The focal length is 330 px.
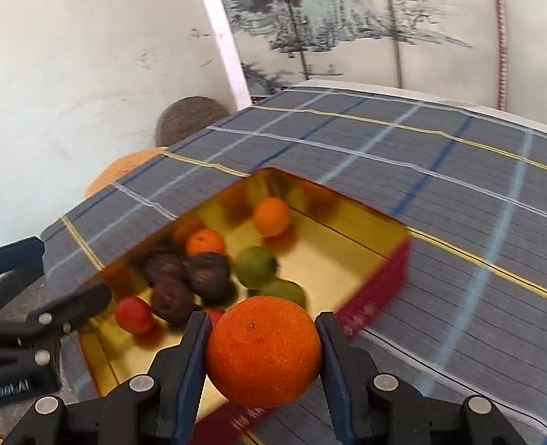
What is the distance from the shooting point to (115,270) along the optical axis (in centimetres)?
26.8

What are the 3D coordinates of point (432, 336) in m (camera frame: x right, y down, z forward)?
(0.113, 0.079, 0.200)

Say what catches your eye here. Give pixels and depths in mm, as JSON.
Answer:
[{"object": "plaid tablecloth", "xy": [502, 248], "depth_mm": 241}, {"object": "orange", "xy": [263, 351], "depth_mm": 89}, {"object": "gold-lined tin", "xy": [376, 243], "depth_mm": 261}]

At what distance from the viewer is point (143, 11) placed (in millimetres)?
1346

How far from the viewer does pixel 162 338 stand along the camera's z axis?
0.250 meters

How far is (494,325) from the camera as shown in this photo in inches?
7.47

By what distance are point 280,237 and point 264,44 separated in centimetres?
150.5

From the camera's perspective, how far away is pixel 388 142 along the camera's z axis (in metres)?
0.425

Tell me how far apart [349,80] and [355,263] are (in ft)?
4.038

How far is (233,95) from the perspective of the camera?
1.900 metres

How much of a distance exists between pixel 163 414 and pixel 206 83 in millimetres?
1924

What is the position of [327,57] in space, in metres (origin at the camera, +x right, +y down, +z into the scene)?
(0.241, -0.724, 1.293)

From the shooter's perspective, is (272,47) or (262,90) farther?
(262,90)

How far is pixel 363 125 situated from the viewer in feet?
1.592

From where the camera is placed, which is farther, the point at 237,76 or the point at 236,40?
the point at 237,76

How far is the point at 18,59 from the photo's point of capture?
103.8 centimetres

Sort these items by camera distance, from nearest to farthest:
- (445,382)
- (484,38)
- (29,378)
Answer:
1. (29,378)
2. (445,382)
3. (484,38)

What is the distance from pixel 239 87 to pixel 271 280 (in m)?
1.818
